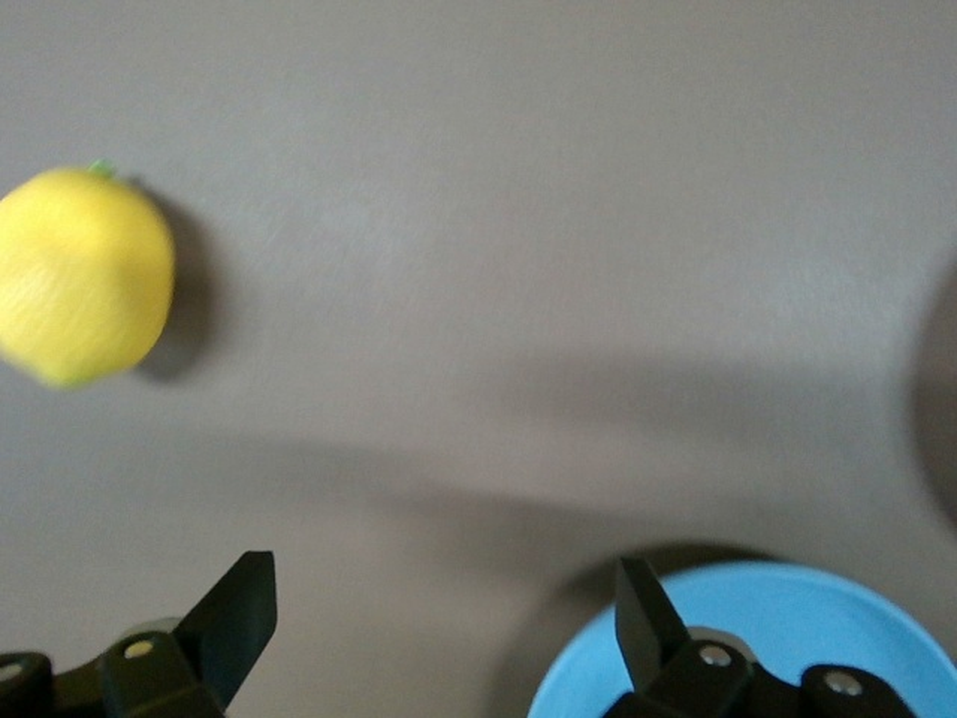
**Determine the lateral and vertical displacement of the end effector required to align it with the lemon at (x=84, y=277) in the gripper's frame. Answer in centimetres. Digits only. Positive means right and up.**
-12.9, 8.9

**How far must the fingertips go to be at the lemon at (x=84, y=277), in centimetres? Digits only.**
16.3

